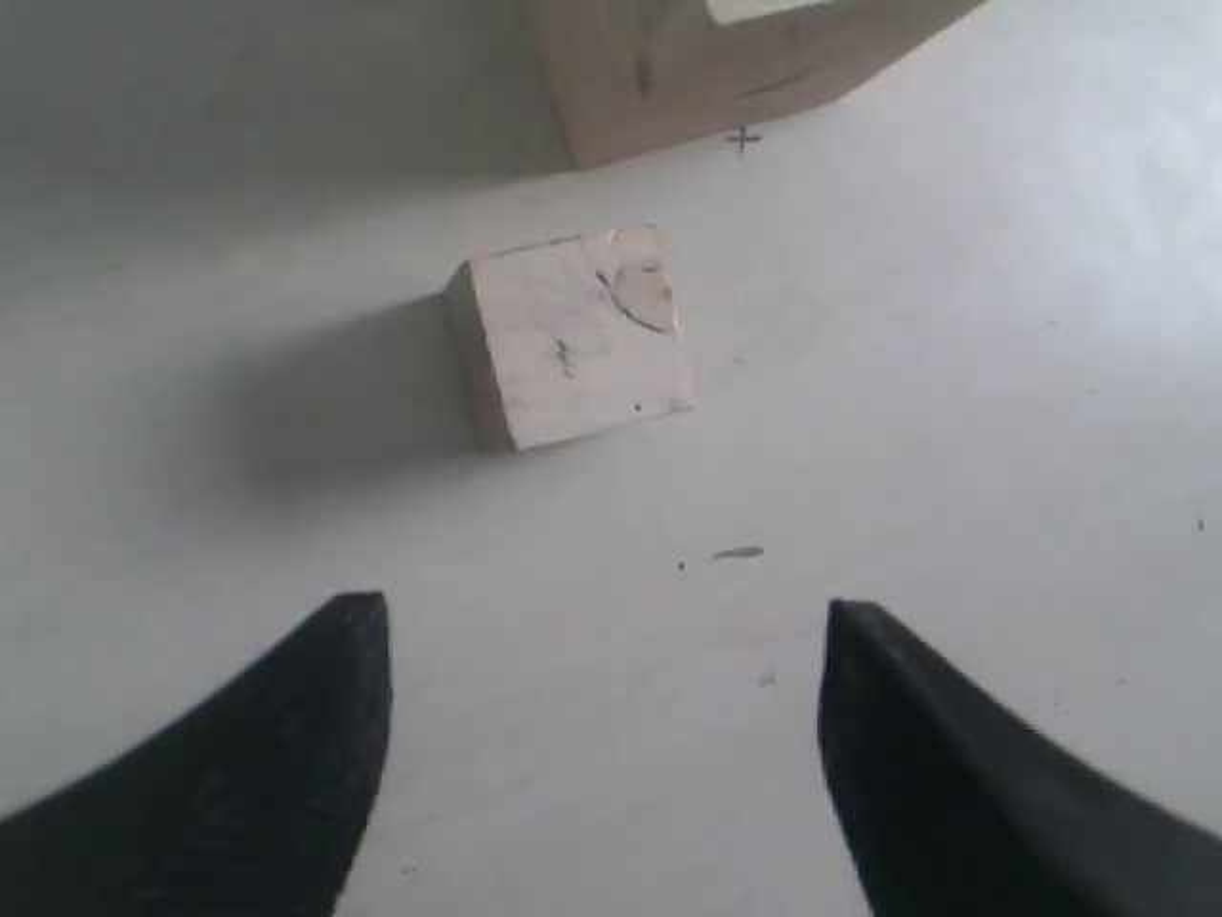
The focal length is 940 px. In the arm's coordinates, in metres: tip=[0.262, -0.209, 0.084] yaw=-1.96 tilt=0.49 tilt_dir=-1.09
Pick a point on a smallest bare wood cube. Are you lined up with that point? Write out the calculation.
Smallest bare wood cube: at (566, 325)
Where the gripper would land: (473, 558)
Error right in the image ≈ 0.012 m
Error up in the image ≈ 0.050 m
Image right, in the arm's axes = (cos(yaw), sin(yaw)) = (cos(-1.96), sin(-1.96)) = (-0.379, -0.925)
Image up, in the arm's axes = (-sin(yaw), cos(yaw)) = (0.925, -0.379)
Move = error right × image right + error up × image up = 0.012 × (-0.379, -0.925) + 0.050 × (0.925, -0.379) = (0.042, -0.030) m
Target = tip + move = (0.262, -0.209) + (0.042, -0.030) = (0.304, -0.239) m
Distance to move = √(0.042² + (-0.030)²) = 0.052 m
Lined up (within 0.02 m)? 0.052 ≥ 0.02, so no
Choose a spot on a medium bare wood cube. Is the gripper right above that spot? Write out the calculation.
Medium bare wood cube: at (646, 75)
Where the gripper would land: (473, 558)
Error right in the image ≈ 0.024 m
Error up in the image ≈ 0.096 m
Image right, in the arm's axes = (cos(yaw), sin(yaw)) = (cos(-1.96), sin(-1.96)) = (-0.379, -0.925)
Image up, in the arm's axes = (-sin(yaw), cos(yaw)) = (0.925, -0.379)
Move = error right × image right + error up × image up = 0.024 × (-0.379, -0.925) + 0.096 × (0.925, -0.379) = (0.080, -0.059) m
Target = tip + move = (0.262, -0.209) + (0.080, -0.059) = (0.342, -0.268) m
Distance to move = √(0.080² + (-0.059)²) = 0.099 m
Lined up (within 0.02 m)? 0.099 ≥ 0.02, so no
